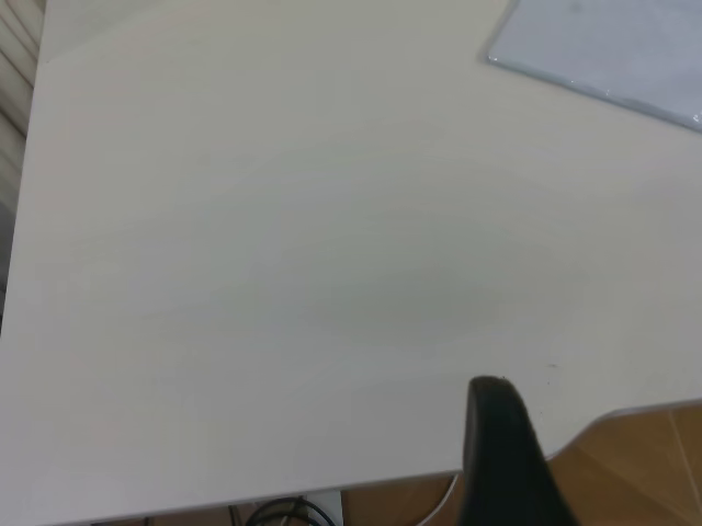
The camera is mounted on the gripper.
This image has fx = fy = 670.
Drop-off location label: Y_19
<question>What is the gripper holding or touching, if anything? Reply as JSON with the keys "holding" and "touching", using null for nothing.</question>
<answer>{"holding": null, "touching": null}</answer>
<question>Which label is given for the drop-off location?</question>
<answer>Y_19</answer>
<question>Which is at less depth: the spot at (x=674, y=488) or the point @ (x=613, y=49)?</question>
<answer>point @ (x=613, y=49)</answer>
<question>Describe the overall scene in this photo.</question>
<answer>A mostly bare, pale white tabletop fills the view, with a clear or greyish flat sheet at the upper right. A dark gripper finger pokes in from the bottom edge. Below the table's edge there are some dark cables and a brown surface.</answer>
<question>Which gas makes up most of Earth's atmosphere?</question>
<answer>Nitrogen makes up most of Earth's atmosphere.</answer>
<question>Please determine whether the spot at (x=103, y=42) is closer to the camera than the spot at (x=675, y=302). Answer yes or no.</question>
<answer>No</answer>
<question>Distance of the spot at (x=341, y=506) from the lens, in metres?</question>
<answer>1.254</answer>
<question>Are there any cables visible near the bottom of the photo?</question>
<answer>Yes, some dark looped cables can be seen below the table's edge.</answer>
